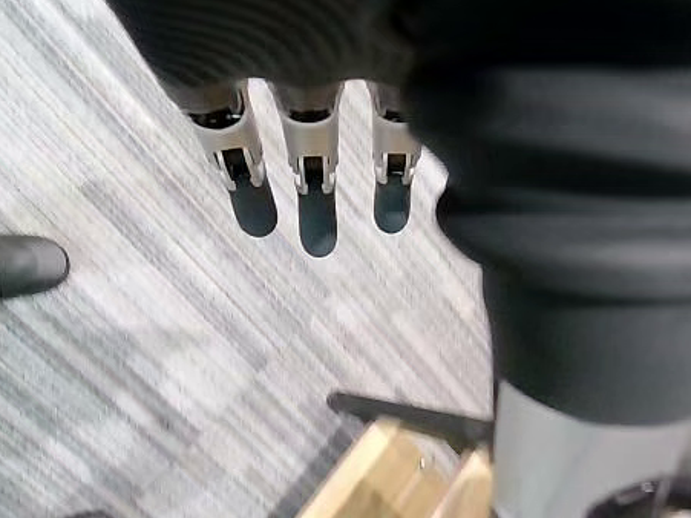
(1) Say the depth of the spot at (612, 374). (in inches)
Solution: Roughly 2.3 inches.
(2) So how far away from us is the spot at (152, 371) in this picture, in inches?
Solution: Roughly 21.9 inches.
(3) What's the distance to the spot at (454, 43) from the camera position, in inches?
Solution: Roughly 2.1 inches.
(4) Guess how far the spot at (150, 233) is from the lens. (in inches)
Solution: Roughly 22.9 inches.
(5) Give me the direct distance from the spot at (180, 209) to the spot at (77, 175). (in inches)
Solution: Roughly 4.6 inches.
